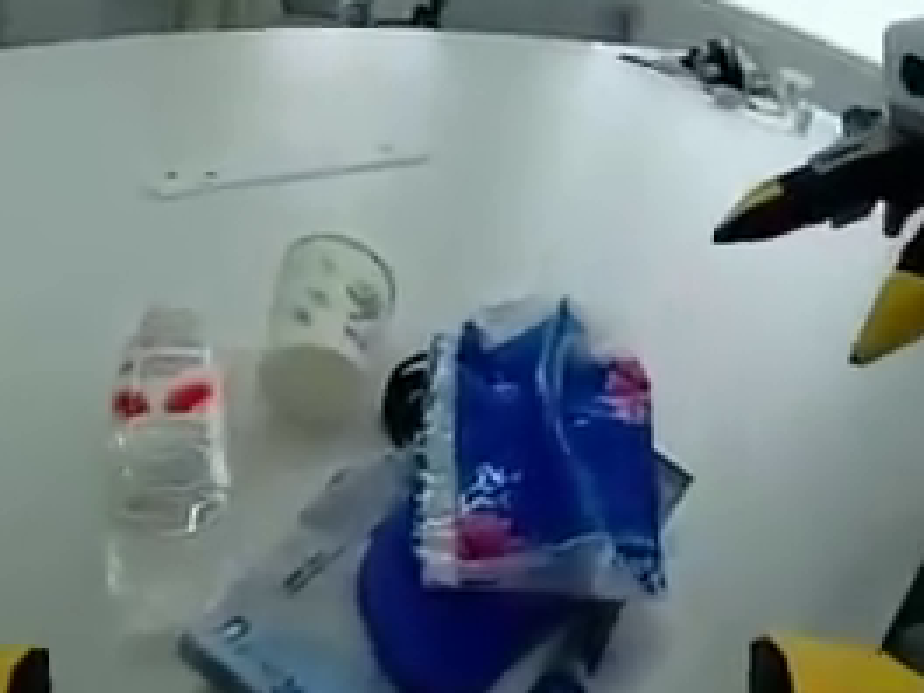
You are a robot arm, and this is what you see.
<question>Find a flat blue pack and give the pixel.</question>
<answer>(372,680)</answer>
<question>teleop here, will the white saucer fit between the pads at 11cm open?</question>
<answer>Not in this picture.</answer>
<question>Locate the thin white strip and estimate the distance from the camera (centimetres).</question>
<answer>(281,162), 66.7cm</answer>
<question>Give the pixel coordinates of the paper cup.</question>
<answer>(323,316)</answer>
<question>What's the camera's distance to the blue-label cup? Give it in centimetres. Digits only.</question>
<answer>Not in view.</answer>
